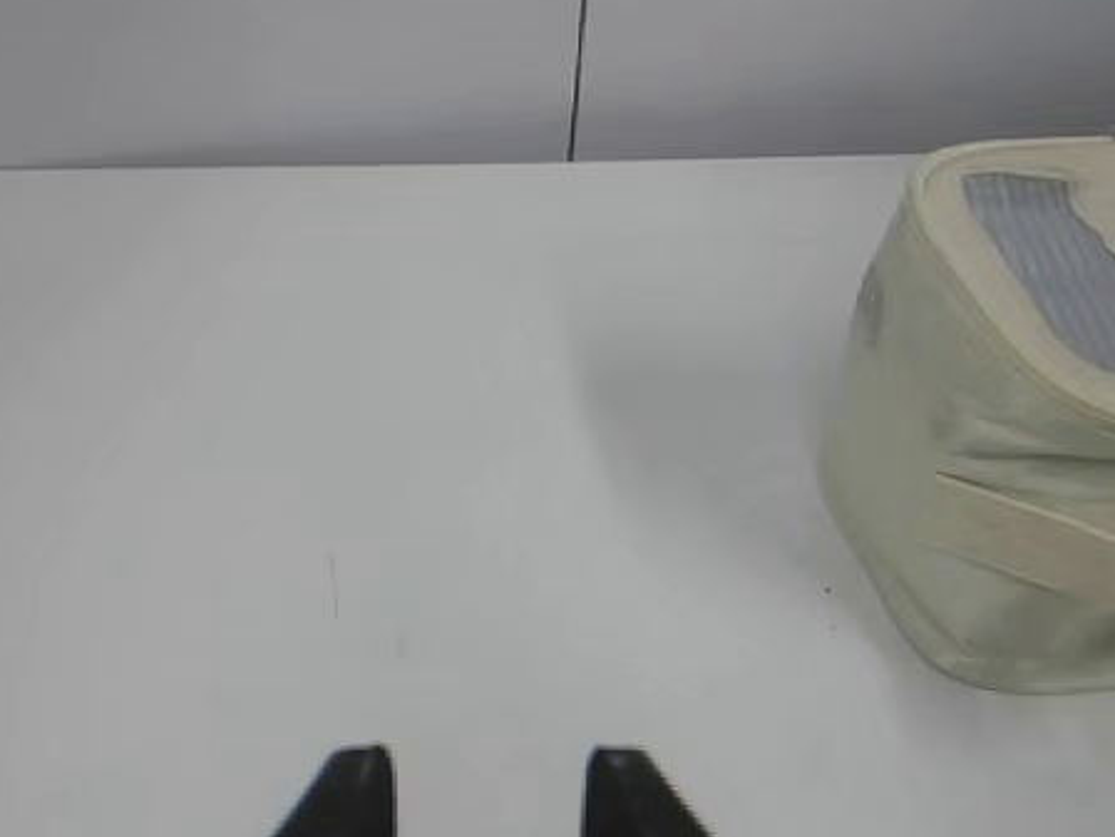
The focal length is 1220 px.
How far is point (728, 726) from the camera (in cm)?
42.5
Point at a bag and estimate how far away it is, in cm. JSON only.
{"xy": [1036, 463], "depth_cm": 36.8}
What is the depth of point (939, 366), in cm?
39.9
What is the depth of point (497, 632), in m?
0.457
